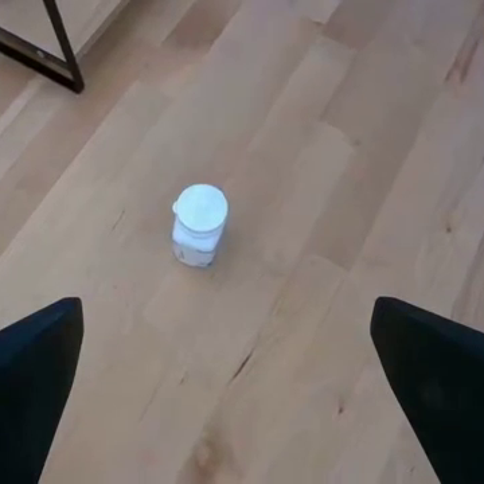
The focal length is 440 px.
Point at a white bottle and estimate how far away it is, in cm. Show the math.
Pixel: (200, 207)
Opposite edges: (174, 225), (223, 225)
Span in pixels = 223 − 174 = 49 px
True span ≈ 3.8 cm
Distance = focal length × true span ÷ span in pixels = 440 × 3.8 ÷ 49 = 34.1 cm
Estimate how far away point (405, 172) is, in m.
0.429
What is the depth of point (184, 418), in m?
0.362
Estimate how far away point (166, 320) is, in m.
0.386
